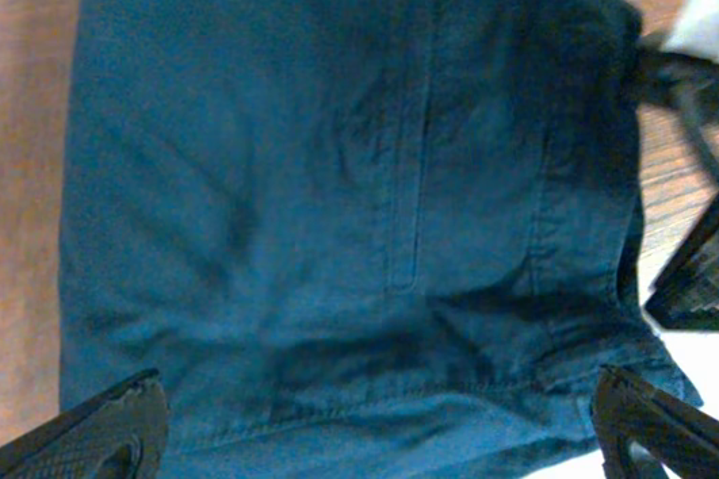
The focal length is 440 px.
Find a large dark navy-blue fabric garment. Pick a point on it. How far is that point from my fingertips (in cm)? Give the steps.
Where the fingertips would meet: at (378, 391), depth ≈ 9.5 cm
Large dark navy-blue fabric garment: at (352, 230), depth ≈ 21.0 cm
Forward = object depth − fingertip depth = 21.0 − 9.5 = 11.5 cm
Right of the fingertips ≈ -1.4 cm
Down from the fingertips ≈ -3.6 cm
Total distance = √(forward² + right² + down²) = √(11.5² + (-1.4)² + (-3.6)²) = 12.1 cm
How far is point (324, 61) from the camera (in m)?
0.213
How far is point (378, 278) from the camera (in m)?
0.211
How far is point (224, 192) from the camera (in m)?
0.201
